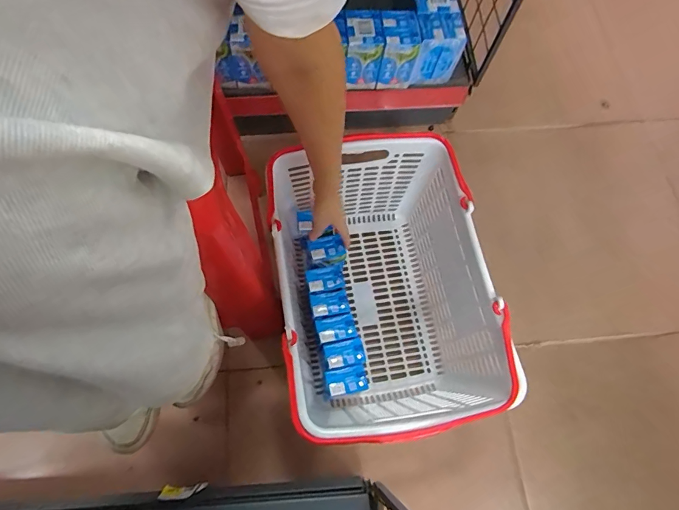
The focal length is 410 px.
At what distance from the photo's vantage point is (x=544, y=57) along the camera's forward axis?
3.440 feet

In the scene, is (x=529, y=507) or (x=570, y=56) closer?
(x=529, y=507)

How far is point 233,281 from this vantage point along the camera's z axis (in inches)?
20.56

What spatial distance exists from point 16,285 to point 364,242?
692 millimetres

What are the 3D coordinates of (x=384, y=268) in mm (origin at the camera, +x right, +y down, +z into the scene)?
(88, 26, 808)

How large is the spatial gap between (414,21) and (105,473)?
3.006 feet

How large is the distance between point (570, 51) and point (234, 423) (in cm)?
115.4

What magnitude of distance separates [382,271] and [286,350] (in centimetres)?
32.5

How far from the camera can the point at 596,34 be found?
104.7 centimetres

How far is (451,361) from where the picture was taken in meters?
0.74

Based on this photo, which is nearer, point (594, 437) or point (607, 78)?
point (594, 437)

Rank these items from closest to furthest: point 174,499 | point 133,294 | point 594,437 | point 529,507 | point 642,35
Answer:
point 133,294 → point 174,499 → point 529,507 → point 594,437 → point 642,35

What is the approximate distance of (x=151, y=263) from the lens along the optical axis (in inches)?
8.98

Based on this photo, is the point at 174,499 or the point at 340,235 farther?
the point at 340,235

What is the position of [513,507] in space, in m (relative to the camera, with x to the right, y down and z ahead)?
(0.286, 0.417, 0.685)

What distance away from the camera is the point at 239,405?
72.1 centimetres

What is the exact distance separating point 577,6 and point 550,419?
98.6 cm

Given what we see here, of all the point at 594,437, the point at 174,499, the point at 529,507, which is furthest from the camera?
the point at 594,437

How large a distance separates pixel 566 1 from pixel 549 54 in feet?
0.45

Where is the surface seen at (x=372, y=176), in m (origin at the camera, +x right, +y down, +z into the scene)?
(0.057, -0.140, 0.726)

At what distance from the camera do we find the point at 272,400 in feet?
2.38

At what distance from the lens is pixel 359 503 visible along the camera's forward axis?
1.812ft

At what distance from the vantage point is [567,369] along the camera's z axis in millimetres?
794
